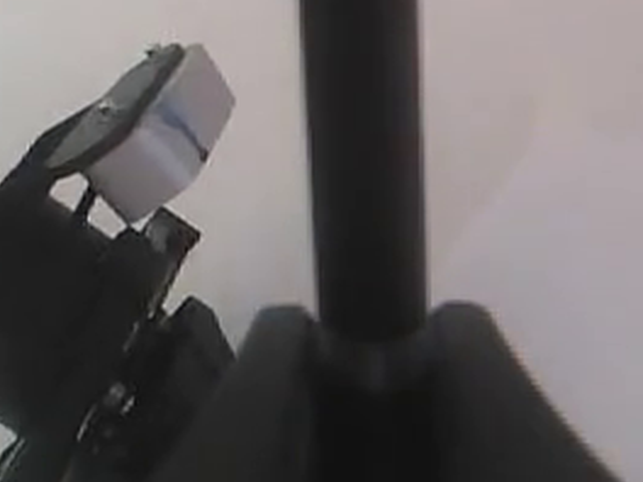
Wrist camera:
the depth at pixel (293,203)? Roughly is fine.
Approximately 0.51 m
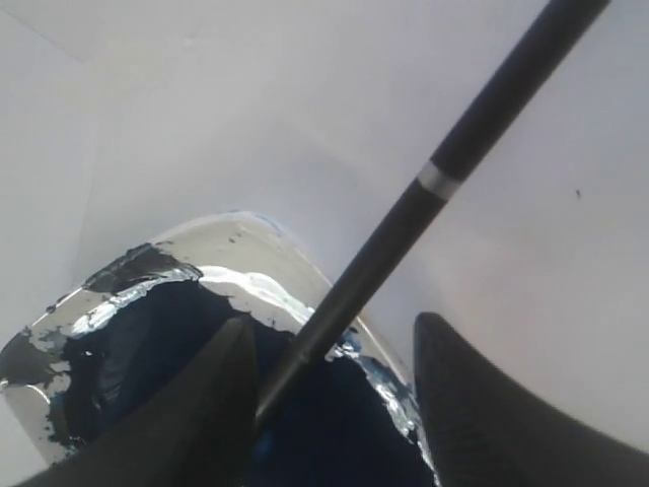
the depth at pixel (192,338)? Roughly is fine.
Approximately 0.20 m
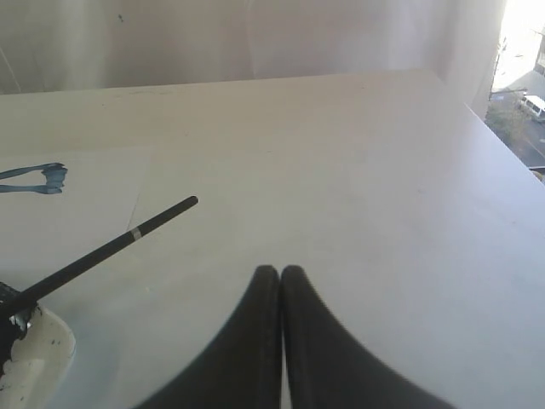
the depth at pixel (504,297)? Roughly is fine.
Approximately 0.32 m
